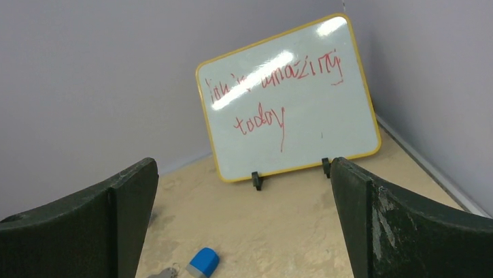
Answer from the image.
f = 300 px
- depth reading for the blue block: 0.505 m
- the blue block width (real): 0.042 m
